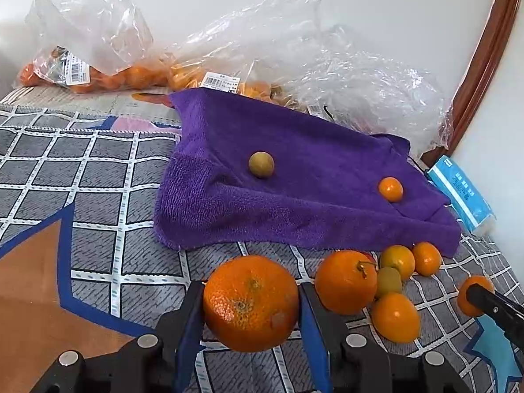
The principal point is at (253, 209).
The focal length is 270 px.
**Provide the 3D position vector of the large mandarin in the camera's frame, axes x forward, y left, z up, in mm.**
(94, 0, -29)

